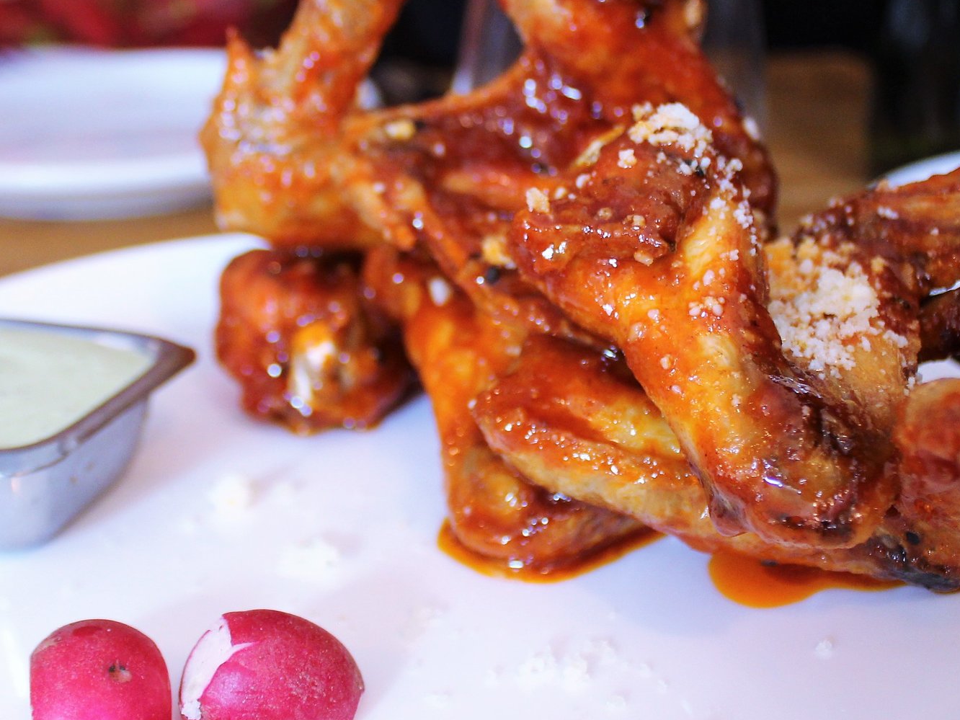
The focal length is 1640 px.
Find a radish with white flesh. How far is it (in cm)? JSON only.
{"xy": [270, 680], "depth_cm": 25.5}
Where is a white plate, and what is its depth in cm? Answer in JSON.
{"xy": [49, 131], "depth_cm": 53.4}
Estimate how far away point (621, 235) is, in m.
0.274
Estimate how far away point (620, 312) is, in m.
0.271
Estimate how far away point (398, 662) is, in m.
0.273
